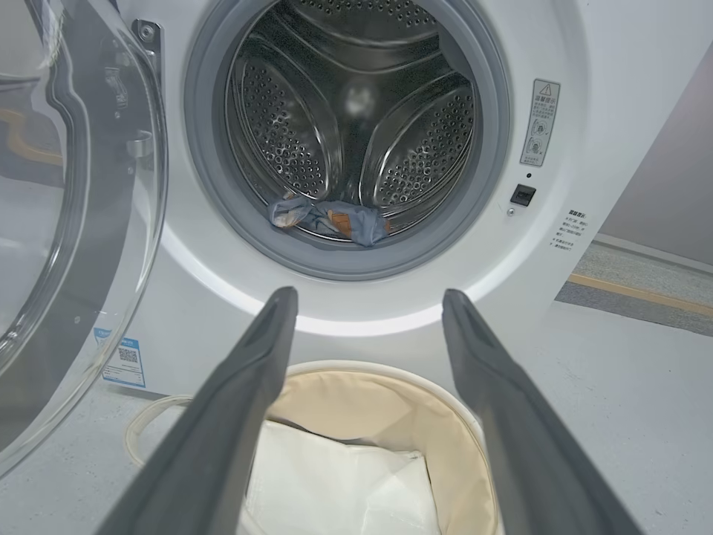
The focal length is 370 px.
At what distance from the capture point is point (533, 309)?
1.477 ft

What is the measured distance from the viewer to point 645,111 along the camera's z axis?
1.028ft

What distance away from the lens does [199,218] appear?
16.92 inches

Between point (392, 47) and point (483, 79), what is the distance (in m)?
0.350

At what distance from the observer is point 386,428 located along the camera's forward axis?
53.4 cm

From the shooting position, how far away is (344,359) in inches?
20.46

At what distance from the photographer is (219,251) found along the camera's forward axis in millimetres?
455

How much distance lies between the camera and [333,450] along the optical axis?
519 millimetres

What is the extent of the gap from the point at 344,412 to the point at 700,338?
52.29 inches

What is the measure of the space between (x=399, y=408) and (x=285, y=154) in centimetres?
48.1

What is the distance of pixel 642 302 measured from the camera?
45.50 inches

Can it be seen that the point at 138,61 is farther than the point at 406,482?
No

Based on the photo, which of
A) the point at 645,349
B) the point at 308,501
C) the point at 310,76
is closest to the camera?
the point at 308,501

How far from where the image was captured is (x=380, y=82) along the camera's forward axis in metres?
0.634

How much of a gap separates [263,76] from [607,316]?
1.226m

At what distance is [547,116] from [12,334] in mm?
474

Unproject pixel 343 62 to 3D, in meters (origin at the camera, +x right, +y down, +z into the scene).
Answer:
(-0.023, -0.355, 0.619)

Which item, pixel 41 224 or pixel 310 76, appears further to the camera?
pixel 310 76

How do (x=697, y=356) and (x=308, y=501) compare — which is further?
(x=697, y=356)

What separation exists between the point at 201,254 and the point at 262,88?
34.5 cm

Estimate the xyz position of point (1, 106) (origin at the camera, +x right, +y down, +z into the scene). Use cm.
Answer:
(-22.1, -10.0, 22.4)

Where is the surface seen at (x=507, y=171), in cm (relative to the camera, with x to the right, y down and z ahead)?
(16.0, -10.2, 37.3)

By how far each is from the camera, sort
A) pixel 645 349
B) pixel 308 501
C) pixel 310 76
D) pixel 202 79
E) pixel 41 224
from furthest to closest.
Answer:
pixel 645 349
pixel 310 76
pixel 308 501
pixel 202 79
pixel 41 224
